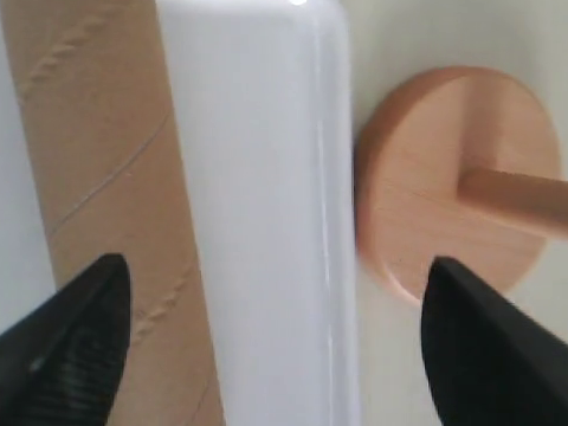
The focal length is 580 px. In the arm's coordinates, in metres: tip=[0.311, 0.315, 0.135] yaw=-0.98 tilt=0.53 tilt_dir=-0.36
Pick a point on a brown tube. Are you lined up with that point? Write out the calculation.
Brown tube: pixel (78, 6)
Where the gripper would land: (168, 220)
Gap right in the picture: about -0.029 m
Gap up in the picture: about 0.069 m
Picture right, in the arm's axes = (cos(yaw), sin(yaw)) = (cos(-0.98), sin(-0.98)) = (0.557, -0.830)
Picture up, in the arm's axes = (-sin(yaw), cos(yaw)) = (0.830, 0.557)
Move = gap right * picture right + gap up * picture up = -0.029 * (0.557, -0.830) + 0.069 * (0.830, 0.557) = (0.041, 0.063) m
New position = tip + move = (0.311, 0.315) + (0.041, 0.063) = (0.352, 0.378) m
Distance to move = sqrt(0.041^2 + 0.063^2) = 0.075 m
Lined up (within 0.02 m)? 0.075 >= 0.02, so no
